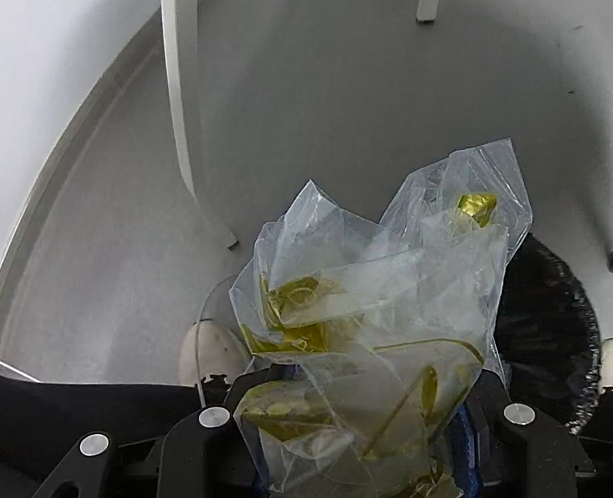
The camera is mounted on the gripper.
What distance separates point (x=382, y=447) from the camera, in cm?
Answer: approximately 7.7 centimetres
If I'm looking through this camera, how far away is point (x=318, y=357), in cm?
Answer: approximately 8.5 centimetres
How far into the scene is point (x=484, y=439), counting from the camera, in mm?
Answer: approximately 70 millimetres
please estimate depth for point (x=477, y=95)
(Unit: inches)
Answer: approximately 27.2 inches
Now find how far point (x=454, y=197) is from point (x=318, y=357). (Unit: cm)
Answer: approximately 6.1 centimetres
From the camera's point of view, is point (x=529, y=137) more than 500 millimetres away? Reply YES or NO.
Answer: YES
